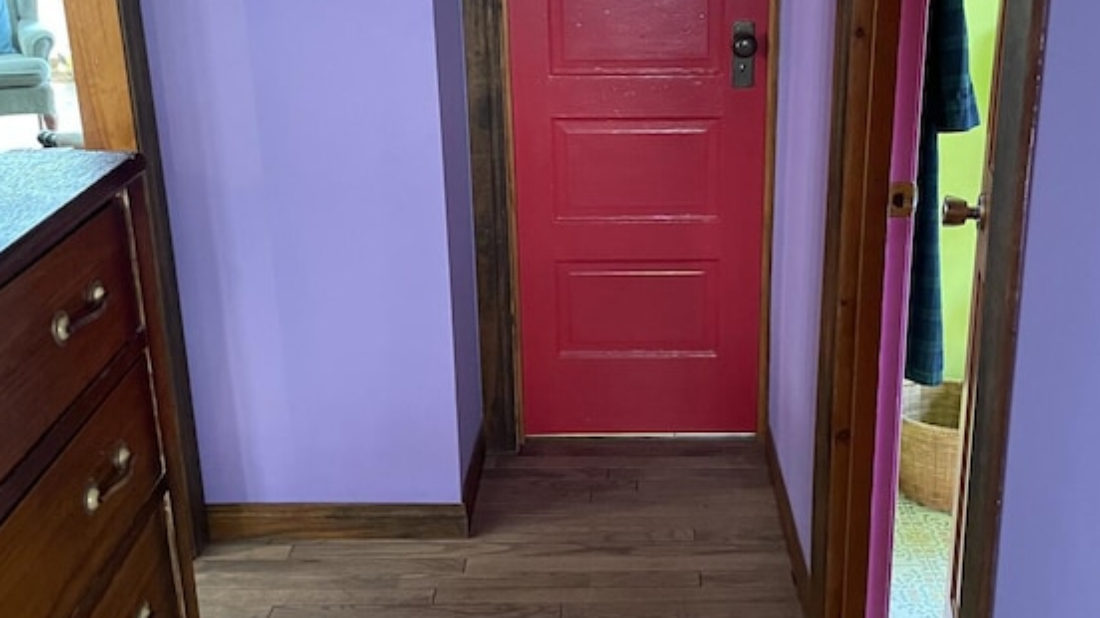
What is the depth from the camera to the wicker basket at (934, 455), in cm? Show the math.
Edge pixels: (942, 383), (936, 512)
Actual span across the view ≈ 30.5 cm
Span in the image = √((942 − 936)² + (512 − 383)²) = 129 px
Focal length ≈ 1230 px
Depth = focal length × actual span / span in the image = 1230 × 30.5 / 129 = 290.8 cm
